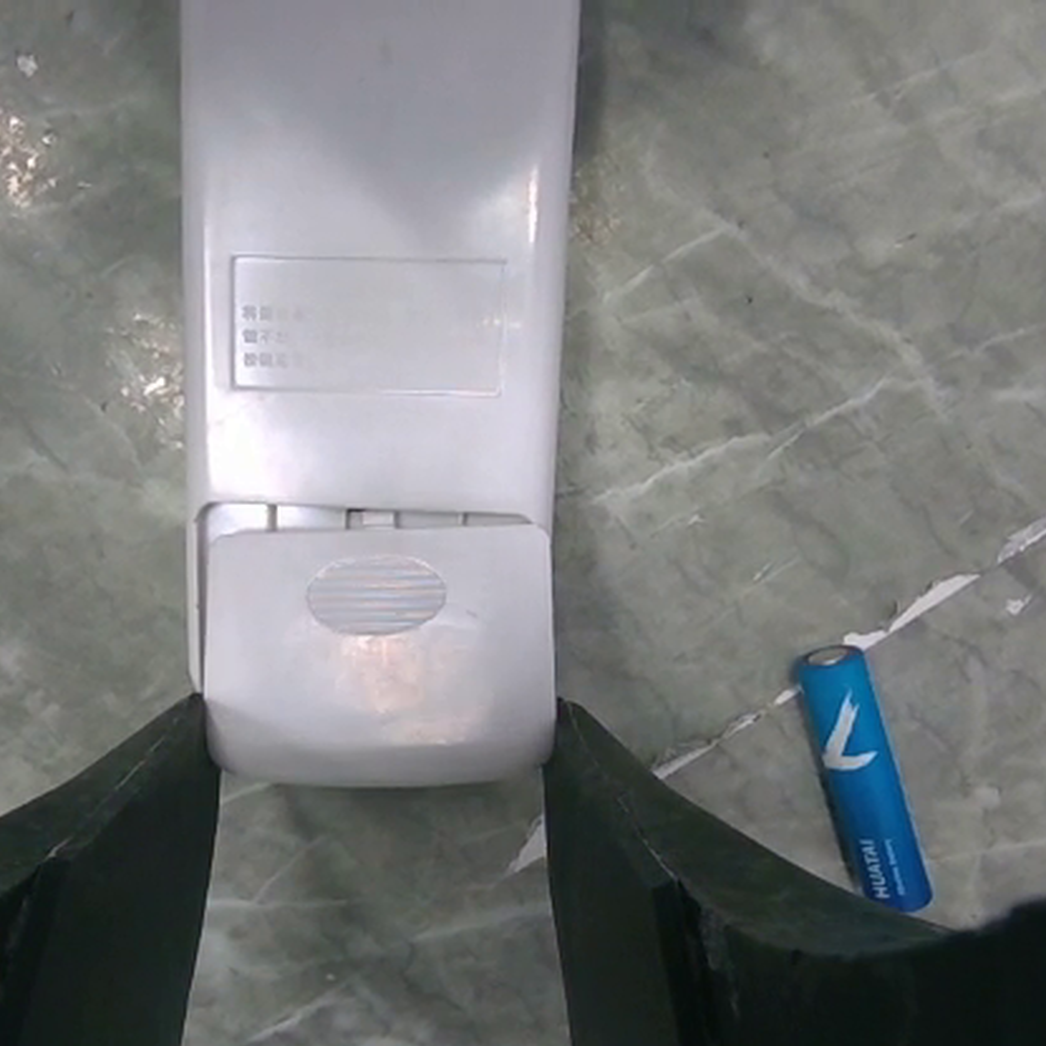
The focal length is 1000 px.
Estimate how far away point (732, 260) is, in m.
0.148
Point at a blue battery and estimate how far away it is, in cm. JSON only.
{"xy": [840, 704], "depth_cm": 14.9}
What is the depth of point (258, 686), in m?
0.136
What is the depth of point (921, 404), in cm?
14.9
